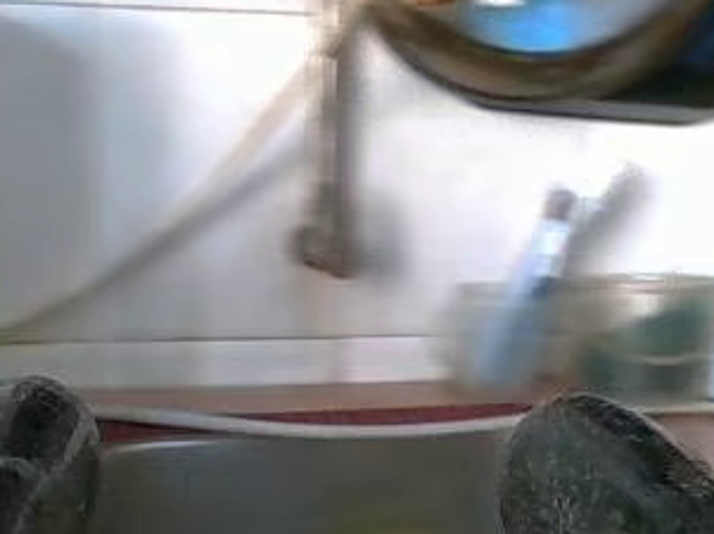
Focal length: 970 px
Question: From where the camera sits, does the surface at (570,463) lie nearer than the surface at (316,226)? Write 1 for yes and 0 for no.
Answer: 1

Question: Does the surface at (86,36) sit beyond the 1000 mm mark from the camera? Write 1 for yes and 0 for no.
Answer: 0

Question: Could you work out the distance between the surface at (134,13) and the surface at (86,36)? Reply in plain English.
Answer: The real-world distance between the surface at (134,13) and the surface at (86,36) is approximately 36 mm.

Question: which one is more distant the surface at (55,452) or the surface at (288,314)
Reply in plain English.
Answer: Ranking the surface at (55,452) and the surface at (288,314) by depth, the farther comes out as the surface at (288,314).

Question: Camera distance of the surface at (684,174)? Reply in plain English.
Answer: The surface at (684,174) is at a depth of 803 mm.

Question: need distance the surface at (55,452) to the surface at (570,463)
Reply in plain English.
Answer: The distance separating the surface at (55,452) and the surface at (570,463) is roughly 49 mm.

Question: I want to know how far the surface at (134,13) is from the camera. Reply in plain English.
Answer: The surface at (134,13) appears at a camera distance of 658 mm.

